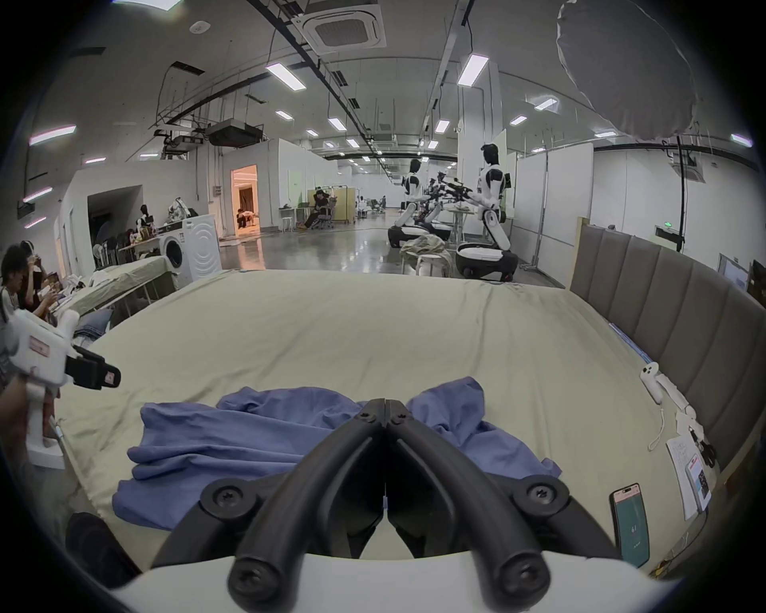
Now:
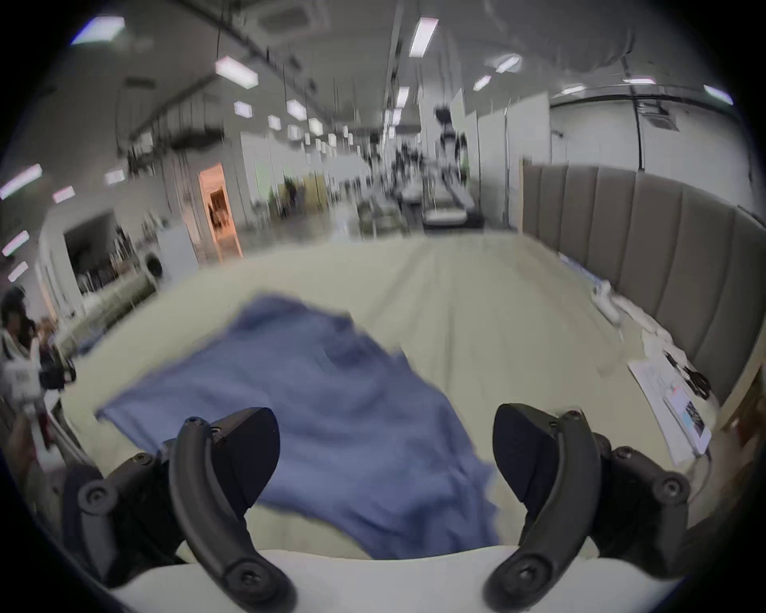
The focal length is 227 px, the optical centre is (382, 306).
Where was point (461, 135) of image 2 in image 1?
[506, 177]
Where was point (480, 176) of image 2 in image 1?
[513, 215]
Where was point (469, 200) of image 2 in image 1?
[505, 241]
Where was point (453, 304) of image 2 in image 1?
[538, 380]
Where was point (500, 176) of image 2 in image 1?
[535, 218]
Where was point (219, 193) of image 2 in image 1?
[247, 189]
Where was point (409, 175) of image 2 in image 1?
[441, 205]
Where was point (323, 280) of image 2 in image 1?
[392, 328]
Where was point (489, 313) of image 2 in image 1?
[570, 392]
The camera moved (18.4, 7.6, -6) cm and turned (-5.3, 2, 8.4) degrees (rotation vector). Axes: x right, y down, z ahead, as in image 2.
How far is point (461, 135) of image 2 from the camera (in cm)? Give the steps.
Match in image 1: (506, 177)
Lens distortion: too large to triangulate
Depth ≈ 185.8 cm
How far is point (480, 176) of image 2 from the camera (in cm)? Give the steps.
Match in image 1: (513, 215)
Lens distortion: too large to triangulate
Depth ≈ 345.5 cm
